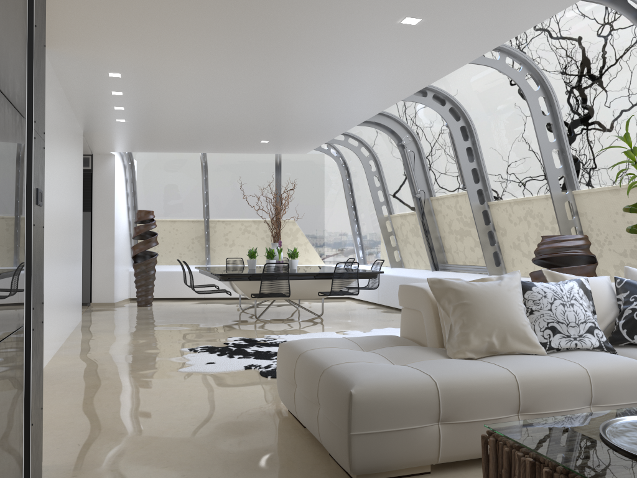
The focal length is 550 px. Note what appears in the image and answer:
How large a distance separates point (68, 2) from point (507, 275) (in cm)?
364

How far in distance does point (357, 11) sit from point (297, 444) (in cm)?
311

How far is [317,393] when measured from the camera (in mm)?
2936

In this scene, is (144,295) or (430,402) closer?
(430,402)

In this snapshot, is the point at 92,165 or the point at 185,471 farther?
the point at 92,165

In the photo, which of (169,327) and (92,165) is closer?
(169,327)

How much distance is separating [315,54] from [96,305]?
24.6 ft

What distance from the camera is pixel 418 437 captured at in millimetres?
2601

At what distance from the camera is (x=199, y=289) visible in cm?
1168

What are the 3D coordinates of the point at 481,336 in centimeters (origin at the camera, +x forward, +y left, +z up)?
(318, -94, -56)

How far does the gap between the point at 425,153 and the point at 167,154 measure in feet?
18.1

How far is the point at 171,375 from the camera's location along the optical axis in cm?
479

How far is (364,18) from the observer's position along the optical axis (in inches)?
170

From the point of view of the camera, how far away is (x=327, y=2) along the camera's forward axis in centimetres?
404

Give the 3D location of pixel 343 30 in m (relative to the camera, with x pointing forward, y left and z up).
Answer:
(4.56, -0.20, 1.72)

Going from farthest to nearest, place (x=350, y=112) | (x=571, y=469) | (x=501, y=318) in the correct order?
(x=350, y=112)
(x=501, y=318)
(x=571, y=469)

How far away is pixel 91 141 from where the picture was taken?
9.30m

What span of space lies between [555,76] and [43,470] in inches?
226

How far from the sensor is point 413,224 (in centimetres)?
971

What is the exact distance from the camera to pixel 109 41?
4.79 meters

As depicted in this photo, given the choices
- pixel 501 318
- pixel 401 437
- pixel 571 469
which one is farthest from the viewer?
pixel 501 318

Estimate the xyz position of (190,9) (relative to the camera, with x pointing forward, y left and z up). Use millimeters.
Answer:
(4155, 967, 1726)

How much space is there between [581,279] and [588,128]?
2.73 meters
